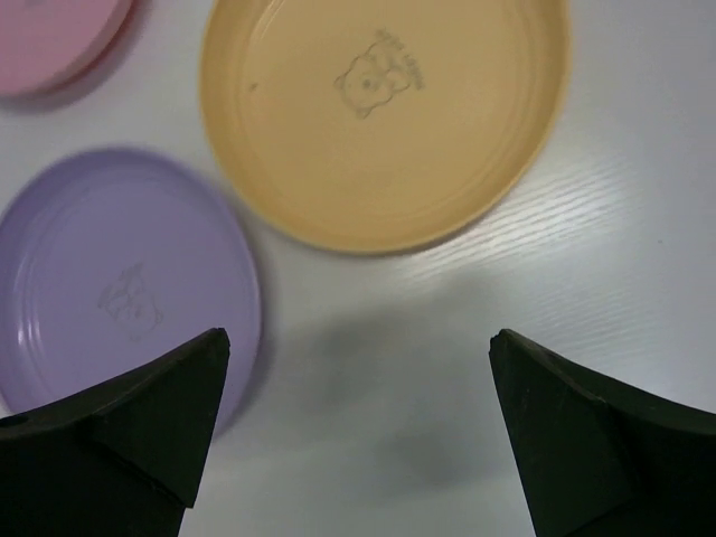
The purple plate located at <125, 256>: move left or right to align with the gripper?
right

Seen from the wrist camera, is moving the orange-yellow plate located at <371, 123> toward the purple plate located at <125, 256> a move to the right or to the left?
left

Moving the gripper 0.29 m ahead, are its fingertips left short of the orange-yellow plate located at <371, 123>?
no

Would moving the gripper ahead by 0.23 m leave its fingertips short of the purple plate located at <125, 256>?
no

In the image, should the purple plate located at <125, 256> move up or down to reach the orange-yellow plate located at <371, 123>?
up

